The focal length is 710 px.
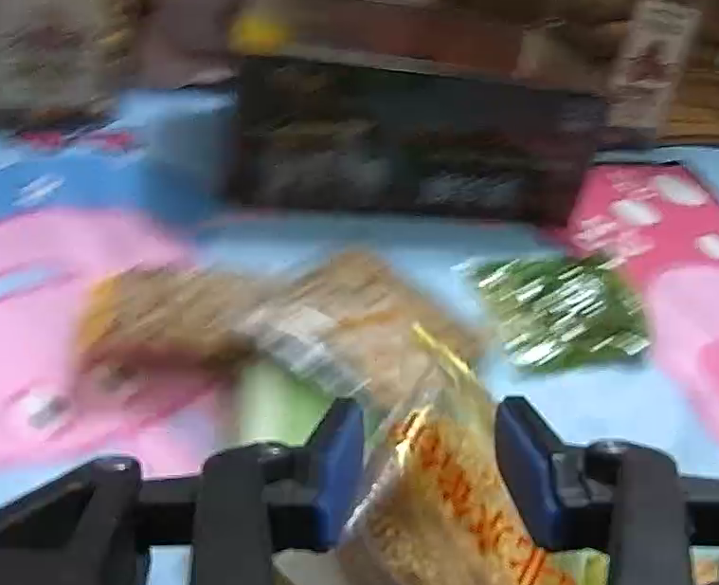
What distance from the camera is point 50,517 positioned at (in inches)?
3.46

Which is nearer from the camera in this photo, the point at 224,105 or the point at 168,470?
the point at 168,470

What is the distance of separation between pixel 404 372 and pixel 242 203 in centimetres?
14.7

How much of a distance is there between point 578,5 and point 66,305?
0.399 metres

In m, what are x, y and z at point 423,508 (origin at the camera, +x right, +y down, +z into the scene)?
(0.013, 0.048, 0.150)

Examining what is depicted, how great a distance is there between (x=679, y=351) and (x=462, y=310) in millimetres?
114

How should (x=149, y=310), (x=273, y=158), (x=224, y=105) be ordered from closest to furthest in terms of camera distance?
(x=149, y=310), (x=273, y=158), (x=224, y=105)

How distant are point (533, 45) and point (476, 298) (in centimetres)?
19.5

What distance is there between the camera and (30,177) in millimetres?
335

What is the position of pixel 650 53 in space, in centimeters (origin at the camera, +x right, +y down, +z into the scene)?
(20.4, -16.9, 45.0)

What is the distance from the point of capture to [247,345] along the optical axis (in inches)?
9.73

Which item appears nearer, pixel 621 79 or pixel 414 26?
pixel 414 26

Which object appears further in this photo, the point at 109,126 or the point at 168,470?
the point at 109,126

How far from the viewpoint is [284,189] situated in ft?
1.135

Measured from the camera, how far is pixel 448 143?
34.7 cm

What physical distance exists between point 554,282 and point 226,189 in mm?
168

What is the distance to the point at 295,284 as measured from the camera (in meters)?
0.263

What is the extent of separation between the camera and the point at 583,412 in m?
0.283

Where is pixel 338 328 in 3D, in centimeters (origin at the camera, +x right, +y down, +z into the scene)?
(-0.7, 1.3, 24.8)

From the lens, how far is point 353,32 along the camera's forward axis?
1.230 ft

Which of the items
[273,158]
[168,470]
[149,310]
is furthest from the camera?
[273,158]

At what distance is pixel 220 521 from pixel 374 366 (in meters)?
0.157

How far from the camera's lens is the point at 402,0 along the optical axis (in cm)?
45.6
